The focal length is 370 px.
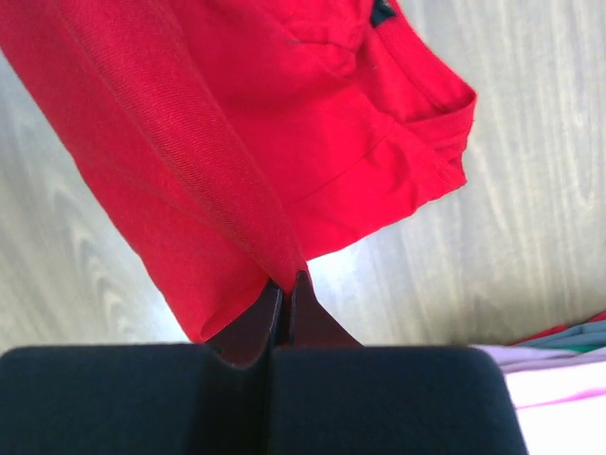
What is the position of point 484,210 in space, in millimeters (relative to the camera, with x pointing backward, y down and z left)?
(-289, -15, -140)

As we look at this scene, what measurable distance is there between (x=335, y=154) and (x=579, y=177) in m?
0.201

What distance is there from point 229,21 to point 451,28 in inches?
5.86

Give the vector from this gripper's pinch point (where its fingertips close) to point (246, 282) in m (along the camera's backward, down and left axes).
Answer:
(-0.025, 0.005, 0.021)

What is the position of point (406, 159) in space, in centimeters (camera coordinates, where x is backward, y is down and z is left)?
(-25.6, -4.8, -7.0)

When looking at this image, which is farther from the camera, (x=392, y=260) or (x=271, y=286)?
(x=392, y=260)

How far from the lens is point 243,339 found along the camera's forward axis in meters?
0.082

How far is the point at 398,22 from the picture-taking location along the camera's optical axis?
0.784 ft

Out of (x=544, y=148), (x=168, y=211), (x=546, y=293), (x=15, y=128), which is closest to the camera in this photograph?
(x=168, y=211)

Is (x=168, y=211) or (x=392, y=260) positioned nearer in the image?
(x=168, y=211)

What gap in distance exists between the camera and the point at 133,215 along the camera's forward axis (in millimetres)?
185

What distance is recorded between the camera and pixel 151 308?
0.907 ft

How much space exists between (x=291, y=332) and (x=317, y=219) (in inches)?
7.01

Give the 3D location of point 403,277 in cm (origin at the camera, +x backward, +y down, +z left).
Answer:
(-29.5, 3.8, -7.8)

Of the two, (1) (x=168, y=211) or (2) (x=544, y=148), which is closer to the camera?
(1) (x=168, y=211)

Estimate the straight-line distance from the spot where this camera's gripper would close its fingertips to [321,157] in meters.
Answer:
0.124

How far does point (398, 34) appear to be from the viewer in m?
0.240

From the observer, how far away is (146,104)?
105mm

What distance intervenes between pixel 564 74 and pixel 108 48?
0.304 meters

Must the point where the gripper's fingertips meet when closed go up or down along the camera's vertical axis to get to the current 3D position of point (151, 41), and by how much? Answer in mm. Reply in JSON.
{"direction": "up", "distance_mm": 74}

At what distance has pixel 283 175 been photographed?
9.83 inches

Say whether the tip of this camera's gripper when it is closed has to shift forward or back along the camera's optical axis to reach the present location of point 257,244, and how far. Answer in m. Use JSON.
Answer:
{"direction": "back", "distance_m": 0.022}

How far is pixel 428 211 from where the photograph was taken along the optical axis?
28.4 cm

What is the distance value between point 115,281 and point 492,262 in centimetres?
29.3

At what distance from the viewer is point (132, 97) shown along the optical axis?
10.4 centimetres

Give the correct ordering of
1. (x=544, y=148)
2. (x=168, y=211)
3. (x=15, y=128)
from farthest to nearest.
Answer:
(x=544, y=148)
(x=15, y=128)
(x=168, y=211)

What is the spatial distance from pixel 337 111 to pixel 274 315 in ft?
0.595
